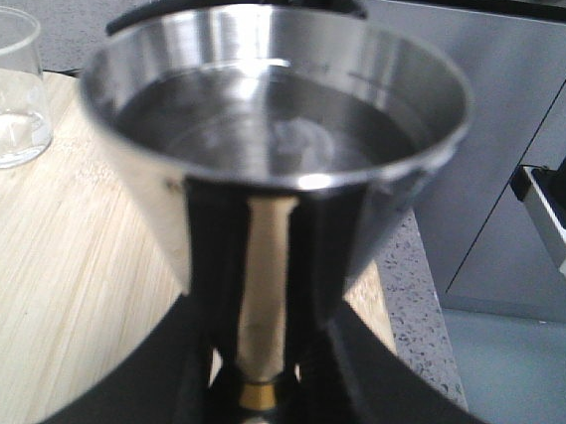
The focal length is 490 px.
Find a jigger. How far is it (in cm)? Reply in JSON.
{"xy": [272, 135], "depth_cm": 9.8}
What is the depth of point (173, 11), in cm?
19.3
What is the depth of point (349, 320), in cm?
8.5
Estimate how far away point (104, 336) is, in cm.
17.3
